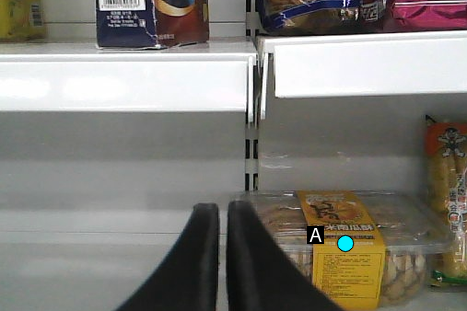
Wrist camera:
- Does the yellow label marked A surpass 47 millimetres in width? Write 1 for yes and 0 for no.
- 1
